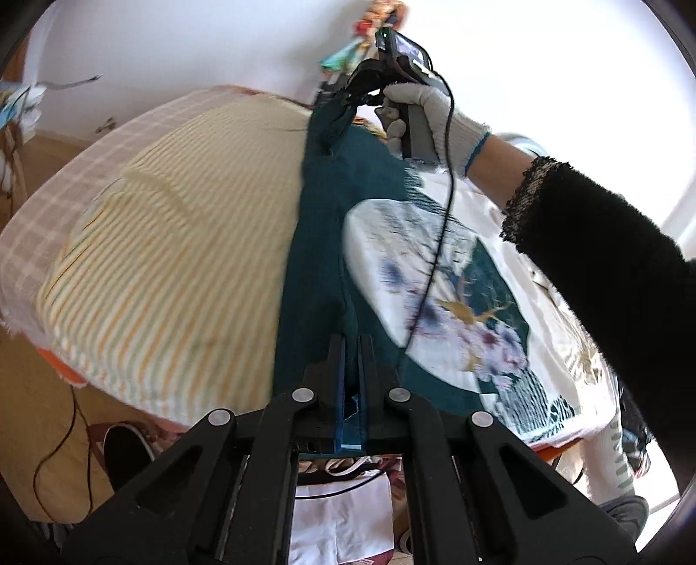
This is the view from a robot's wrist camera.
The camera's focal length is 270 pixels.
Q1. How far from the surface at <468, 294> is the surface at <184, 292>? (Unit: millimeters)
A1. Approximately 302 mm.

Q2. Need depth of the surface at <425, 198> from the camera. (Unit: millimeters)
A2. Approximately 431 mm.

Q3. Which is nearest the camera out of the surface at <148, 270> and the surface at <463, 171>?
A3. The surface at <148, 270>.

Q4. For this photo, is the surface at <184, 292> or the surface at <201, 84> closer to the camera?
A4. The surface at <184, 292>.

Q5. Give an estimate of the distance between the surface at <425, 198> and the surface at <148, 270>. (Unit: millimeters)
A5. Approximately 411 mm.

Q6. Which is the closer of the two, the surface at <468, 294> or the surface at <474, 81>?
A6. The surface at <468, 294>.

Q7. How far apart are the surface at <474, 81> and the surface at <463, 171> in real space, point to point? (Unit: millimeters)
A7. Approximately 472 mm.

